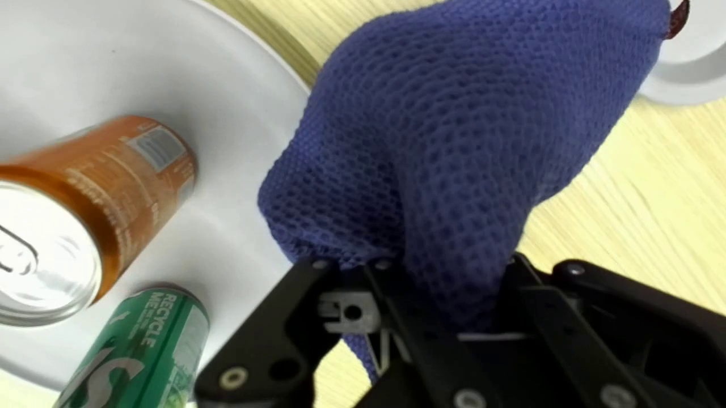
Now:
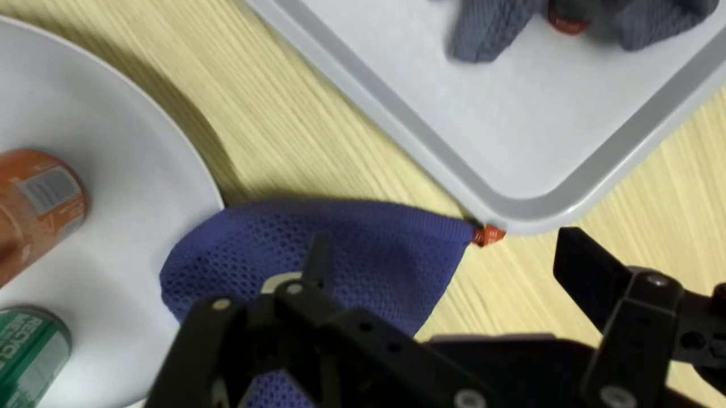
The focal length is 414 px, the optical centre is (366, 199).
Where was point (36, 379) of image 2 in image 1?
[189, 354]
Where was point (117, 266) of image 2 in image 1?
[236, 228]
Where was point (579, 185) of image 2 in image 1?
out of view
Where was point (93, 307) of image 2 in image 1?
[221, 277]
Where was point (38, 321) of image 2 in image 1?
[173, 297]
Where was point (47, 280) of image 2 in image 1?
[172, 255]
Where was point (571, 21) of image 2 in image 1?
out of view
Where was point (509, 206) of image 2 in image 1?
[672, 70]
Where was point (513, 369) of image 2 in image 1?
on the gripper
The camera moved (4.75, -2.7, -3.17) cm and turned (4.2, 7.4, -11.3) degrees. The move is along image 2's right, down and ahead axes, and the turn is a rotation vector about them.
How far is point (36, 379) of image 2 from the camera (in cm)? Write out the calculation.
Same point in image 1: (189, 354)
Lens distortion: small
Corrected for the turn = (189, 354) rotated by (-4.2, -7.4, 11.3) degrees = (82, 355)
Shift in x = 82 − 36 = 46 px
Pixels from centre = 82 − 366 = -284 px
Depth = (focal length × move right − pixels from centre × move ahead) / shift = (414 × 4.75 − (-284) × (-3.17)) / 46 = (1966.5 − 900.28) / 46 = 1066.22 / 46 = 23.2 cm
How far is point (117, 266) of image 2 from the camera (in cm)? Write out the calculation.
Same point in image 1: (236, 228)
Lens distortion: small
Corrected for the turn = (236, 228) rotated by (-4.2, -7.4, 11.3) degrees = (167, 228)
Shift in x = 167 − 117 = 50 px
Pixels from centre = 167 − 366 = -199 px
Depth = (focal length × move right − pixels from centre × move ahead) / shift = (414 × 4.75 − (-199) × (-3.17)) / 50 = (1966.5 − 630.83) / 50 = 1335.67 / 50 = 26.7 cm
